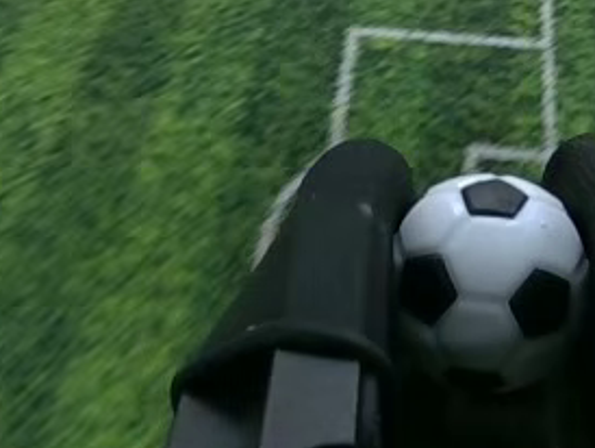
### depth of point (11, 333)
4 inches

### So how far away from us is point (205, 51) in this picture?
5 inches

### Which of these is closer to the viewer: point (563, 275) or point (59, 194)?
Point (563, 275)

